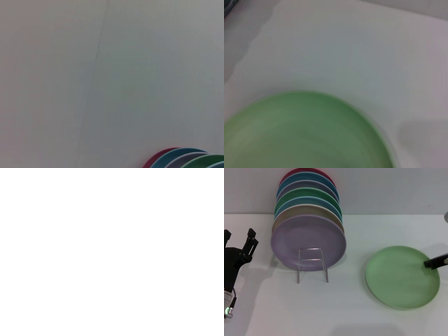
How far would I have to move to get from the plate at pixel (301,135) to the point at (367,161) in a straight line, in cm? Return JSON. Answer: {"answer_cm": 7.6}
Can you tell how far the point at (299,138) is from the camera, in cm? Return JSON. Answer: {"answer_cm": 23.5}
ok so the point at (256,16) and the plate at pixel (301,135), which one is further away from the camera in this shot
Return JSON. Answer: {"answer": "point at (256,16)"}
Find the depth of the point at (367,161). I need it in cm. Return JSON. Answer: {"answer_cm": 21.8}
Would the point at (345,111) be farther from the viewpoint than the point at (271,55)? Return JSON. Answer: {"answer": false}
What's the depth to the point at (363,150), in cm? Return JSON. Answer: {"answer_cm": 22.4}
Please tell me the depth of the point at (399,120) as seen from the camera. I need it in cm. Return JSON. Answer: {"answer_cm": 24.9}
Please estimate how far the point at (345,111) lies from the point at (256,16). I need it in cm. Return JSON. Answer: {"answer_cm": 21.3}
